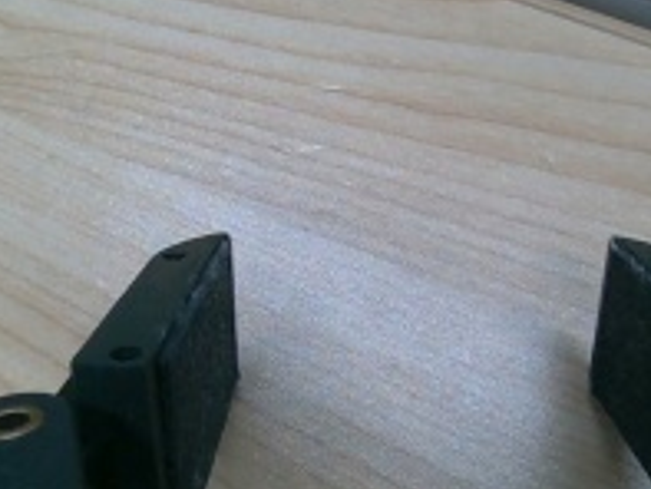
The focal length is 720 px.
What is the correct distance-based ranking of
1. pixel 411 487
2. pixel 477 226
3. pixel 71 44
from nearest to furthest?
1. pixel 411 487
2. pixel 477 226
3. pixel 71 44

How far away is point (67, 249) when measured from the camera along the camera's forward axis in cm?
11.9

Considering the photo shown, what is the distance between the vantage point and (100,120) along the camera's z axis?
133mm

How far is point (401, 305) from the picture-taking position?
0.112m

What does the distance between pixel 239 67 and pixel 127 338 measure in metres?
0.082

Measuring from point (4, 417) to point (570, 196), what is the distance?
0.305ft

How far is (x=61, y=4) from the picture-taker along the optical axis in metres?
0.150

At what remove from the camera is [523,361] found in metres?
0.106

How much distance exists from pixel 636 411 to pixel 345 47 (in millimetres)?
89

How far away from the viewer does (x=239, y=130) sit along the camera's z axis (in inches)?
5.17

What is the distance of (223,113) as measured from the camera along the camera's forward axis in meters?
0.133

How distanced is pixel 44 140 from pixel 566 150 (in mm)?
93

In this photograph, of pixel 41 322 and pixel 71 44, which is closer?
pixel 41 322

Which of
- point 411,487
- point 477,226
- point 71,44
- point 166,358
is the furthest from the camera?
point 71,44

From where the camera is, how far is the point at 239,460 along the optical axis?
0.100m

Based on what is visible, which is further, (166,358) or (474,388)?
(474,388)

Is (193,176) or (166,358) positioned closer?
(166,358)

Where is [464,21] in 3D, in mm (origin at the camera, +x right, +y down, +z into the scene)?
(28, -45, 144)

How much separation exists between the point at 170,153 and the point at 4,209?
29 mm

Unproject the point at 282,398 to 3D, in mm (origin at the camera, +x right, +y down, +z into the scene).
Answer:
(-6, 22, 104)

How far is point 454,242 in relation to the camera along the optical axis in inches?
4.62

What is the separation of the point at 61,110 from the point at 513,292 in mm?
88

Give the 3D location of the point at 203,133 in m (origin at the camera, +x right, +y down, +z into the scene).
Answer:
(-0.022, -0.020, 0.131)
